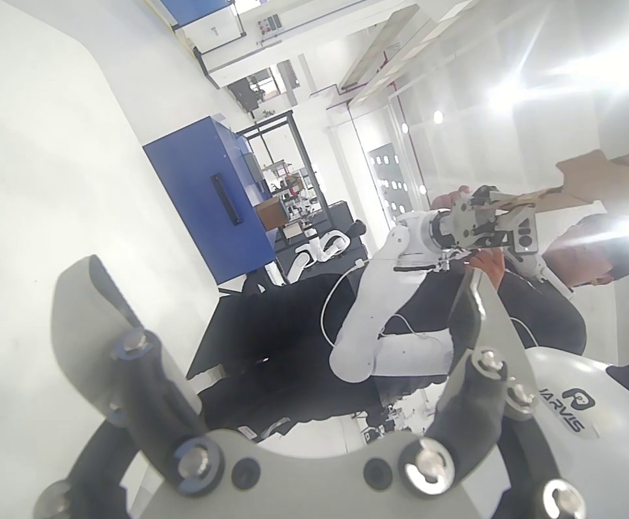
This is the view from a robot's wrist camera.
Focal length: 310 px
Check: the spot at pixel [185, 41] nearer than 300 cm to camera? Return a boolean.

False

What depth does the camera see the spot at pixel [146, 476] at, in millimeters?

~332 mm.

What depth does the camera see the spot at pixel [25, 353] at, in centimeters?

~26.2 cm.

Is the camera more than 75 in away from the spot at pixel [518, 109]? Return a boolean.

True

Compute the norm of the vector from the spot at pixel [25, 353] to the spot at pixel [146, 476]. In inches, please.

~7.3 in.

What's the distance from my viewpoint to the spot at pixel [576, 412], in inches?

~14.1 in.

